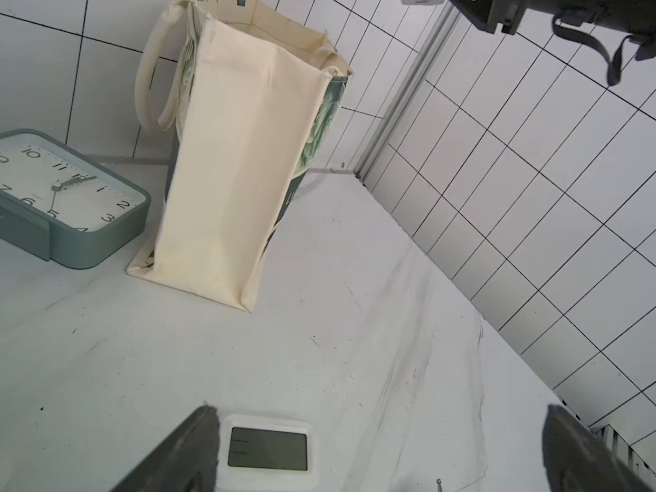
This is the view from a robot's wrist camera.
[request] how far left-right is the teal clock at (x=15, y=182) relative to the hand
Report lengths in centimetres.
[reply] Left: 33 cm
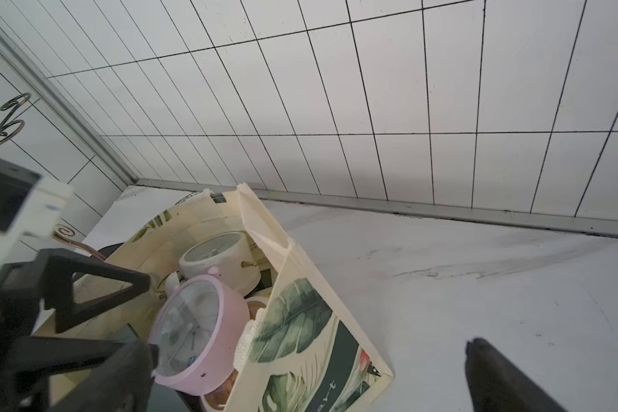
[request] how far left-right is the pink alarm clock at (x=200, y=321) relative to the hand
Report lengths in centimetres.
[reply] Left: 10 cm
